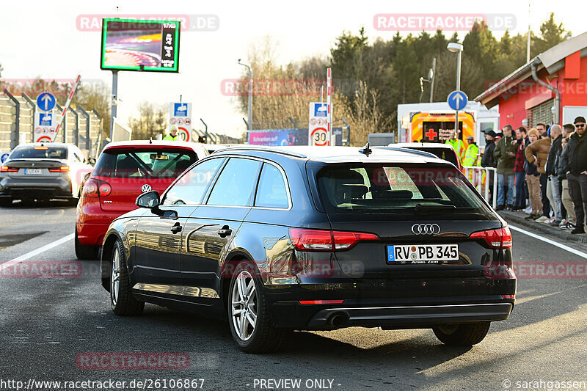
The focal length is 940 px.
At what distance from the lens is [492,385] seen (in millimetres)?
5578

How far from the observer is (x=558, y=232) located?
16.8m

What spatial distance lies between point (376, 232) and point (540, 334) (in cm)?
223

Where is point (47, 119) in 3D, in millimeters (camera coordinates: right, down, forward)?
(-8583, -2635, 32719)

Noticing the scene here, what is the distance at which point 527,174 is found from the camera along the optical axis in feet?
67.4

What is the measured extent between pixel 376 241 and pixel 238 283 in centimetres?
113

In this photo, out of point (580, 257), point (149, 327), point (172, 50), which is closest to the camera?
point (149, 327)

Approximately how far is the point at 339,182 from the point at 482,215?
3.25 feet

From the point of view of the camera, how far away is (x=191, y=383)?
5.56 m

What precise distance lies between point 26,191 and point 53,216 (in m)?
3.17

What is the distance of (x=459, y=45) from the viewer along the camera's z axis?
1420 inches

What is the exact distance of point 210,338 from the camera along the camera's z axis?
7109 millimetres

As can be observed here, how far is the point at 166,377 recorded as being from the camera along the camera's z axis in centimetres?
571

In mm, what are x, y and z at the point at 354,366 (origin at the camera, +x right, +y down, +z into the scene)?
(399, 1114, 6113)

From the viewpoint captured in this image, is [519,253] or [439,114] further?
[439,114]

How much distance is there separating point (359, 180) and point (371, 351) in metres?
1.26

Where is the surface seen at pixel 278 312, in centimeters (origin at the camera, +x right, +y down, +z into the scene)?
(-10, 75, 603)

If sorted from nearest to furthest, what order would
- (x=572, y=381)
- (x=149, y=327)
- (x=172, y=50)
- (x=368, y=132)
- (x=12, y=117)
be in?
(x=572, y=381) < (x=149, y=327) < (x=12, y=117) < (x=172, y=50) < (x=368, y=132)

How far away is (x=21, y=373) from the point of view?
5.79m

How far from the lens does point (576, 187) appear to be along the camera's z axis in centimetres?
1617

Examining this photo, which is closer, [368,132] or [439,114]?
[439,114]

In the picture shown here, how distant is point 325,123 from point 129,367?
26602 millimetres

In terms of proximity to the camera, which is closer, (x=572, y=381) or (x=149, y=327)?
(x=572, y=381)
